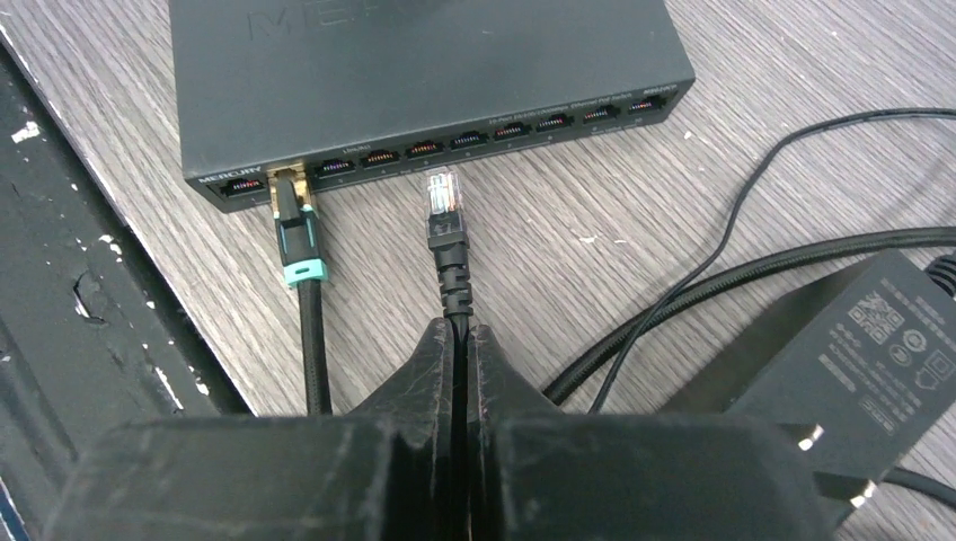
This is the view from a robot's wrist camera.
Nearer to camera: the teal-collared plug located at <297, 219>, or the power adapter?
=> power adapter
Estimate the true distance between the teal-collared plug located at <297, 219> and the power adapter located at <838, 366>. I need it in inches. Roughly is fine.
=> 6
